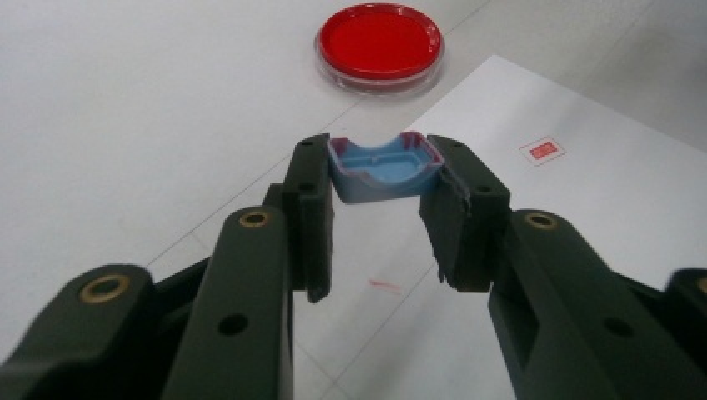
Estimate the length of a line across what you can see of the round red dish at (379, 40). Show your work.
True span ≈ 7.5 cm
Edges: (317, 42), (441, 42)
Span in the image = 441 - 317 = 124 px
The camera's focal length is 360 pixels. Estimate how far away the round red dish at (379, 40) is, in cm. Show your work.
Distance from the camera = focal length * true span / span in the image = 360 * 7.5 / 124 = 21.8 cm
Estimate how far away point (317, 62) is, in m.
0.23
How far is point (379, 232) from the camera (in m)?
0.17
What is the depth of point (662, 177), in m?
0.18
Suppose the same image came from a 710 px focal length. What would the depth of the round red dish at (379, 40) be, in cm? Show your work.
Distance from the camera = focal length * true span / span in the image = 710 * 7.5 / 124 = 42.9 cm
